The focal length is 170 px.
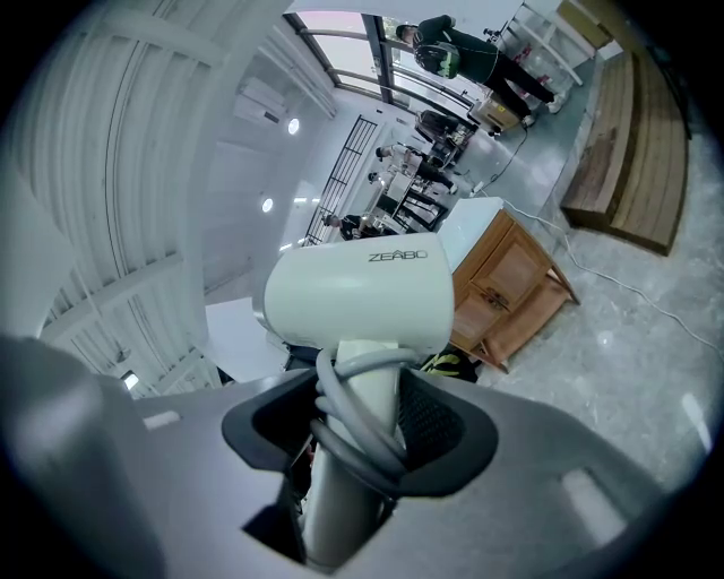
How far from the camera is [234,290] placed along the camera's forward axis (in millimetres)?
6738

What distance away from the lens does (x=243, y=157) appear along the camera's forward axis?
403.5cm

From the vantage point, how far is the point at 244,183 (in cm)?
470.1

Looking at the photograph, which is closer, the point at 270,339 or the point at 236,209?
the point at 270,339

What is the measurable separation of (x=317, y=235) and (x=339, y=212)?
1.572 meters

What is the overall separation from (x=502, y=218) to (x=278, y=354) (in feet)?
13.622

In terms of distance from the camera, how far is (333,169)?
577.4 cm

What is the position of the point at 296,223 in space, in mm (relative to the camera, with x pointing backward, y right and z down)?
(-7283, -2837, -2842)

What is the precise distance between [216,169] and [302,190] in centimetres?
348.1

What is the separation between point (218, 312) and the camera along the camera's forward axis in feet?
10.906

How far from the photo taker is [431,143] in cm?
379.0

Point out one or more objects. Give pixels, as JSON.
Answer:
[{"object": "white hair dryer", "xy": [360, 297]}]

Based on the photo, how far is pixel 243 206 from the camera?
521.2 centimetres

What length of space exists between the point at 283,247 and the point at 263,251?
105.8 centimetres

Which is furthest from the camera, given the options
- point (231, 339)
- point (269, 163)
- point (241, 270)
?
point (241, 270)

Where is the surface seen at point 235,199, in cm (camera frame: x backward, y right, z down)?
(-477.3, -425.1, -297.0)

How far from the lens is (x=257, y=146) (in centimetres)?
411.8

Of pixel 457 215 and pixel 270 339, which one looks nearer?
pixel 457 215
